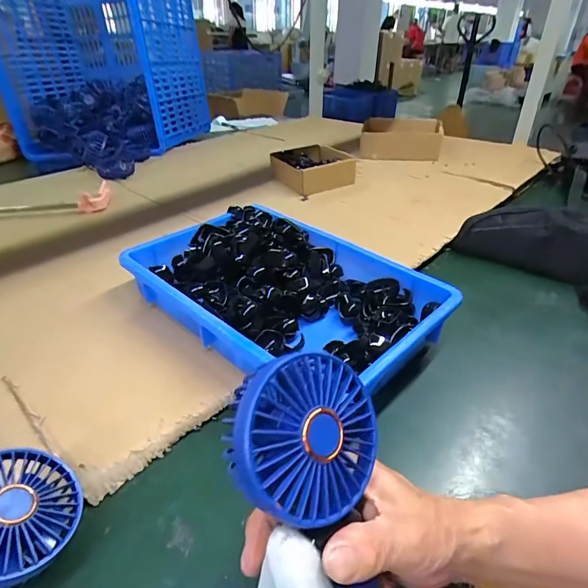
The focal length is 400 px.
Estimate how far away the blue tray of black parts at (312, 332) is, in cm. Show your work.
Edges: (124, 250), (401, 369)
Actual span: about 38.1 cm
Apparent span = sqrt((401 - 124)^2 + (369 - 250)^2) = 301 px
Depth = focal length * actual span / apparent span = 400 * 38.1 / 301 = 50.6 cm
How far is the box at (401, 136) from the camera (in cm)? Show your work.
Edges: (360, 137), (442, 140)
Actual span: about 22.9 cm
Apparent span = sqrt((442 - 360)^2 + (140 - 137)^2) = 82 px
Depth = focal length * actual span / apparent span = 400 * 22.9 / 82 = 111.7 cm
